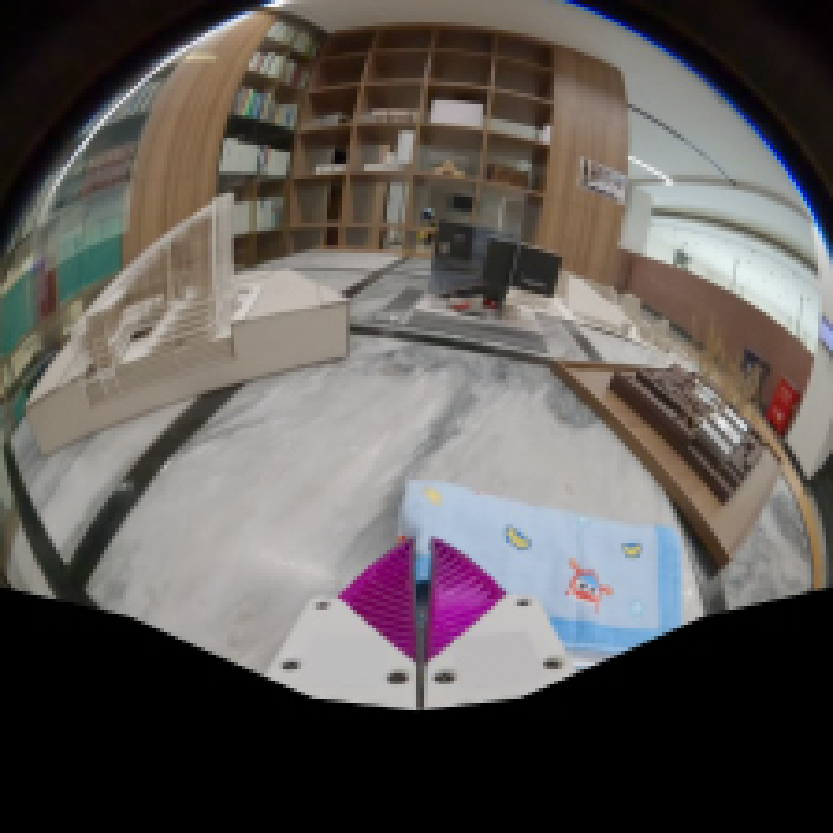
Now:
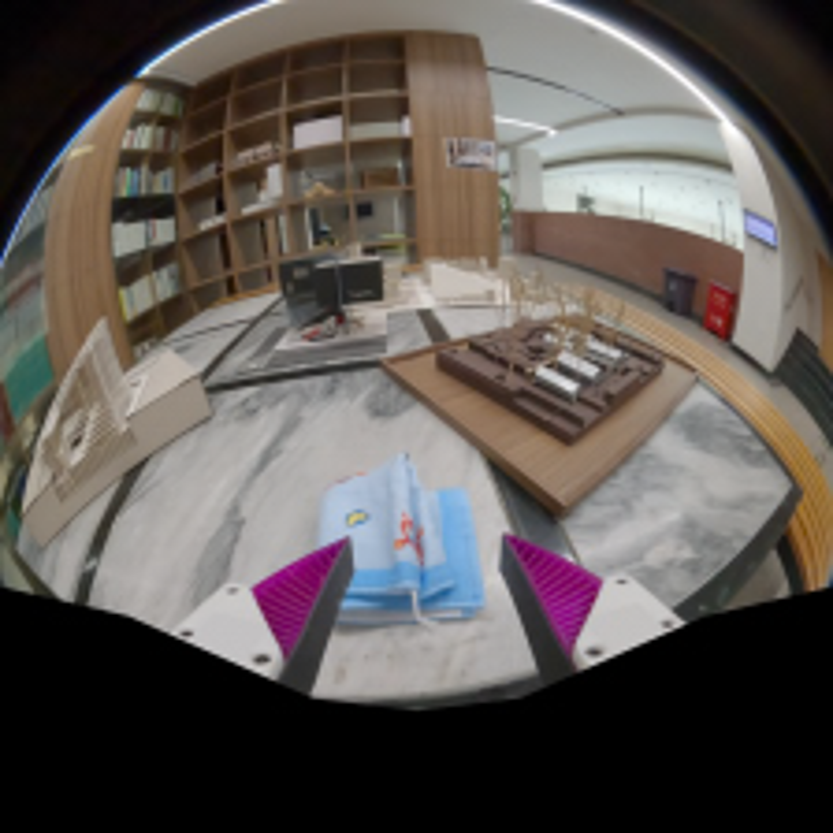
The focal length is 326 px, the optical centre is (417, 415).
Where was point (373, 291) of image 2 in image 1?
[546, 285]
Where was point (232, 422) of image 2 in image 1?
[376, 373]
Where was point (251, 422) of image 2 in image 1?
[405, 380]
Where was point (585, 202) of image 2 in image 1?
[682, 258]
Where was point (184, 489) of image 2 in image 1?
[307, 442]
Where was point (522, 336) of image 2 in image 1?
[679, 383]
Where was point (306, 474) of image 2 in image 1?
[501, 470]
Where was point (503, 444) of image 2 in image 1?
[683, 489]
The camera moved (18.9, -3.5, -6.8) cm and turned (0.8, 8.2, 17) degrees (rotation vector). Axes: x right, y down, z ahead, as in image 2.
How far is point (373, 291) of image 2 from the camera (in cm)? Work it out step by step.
In image 1: (546, 285)
Lens distortion: too large to triangulate
Depth ≈ 69.3 cm
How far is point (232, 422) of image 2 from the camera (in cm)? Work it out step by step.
In image 1: (376, 373)
Lens distortion: too large to triangulate
Depth ≈ 49.9 cm
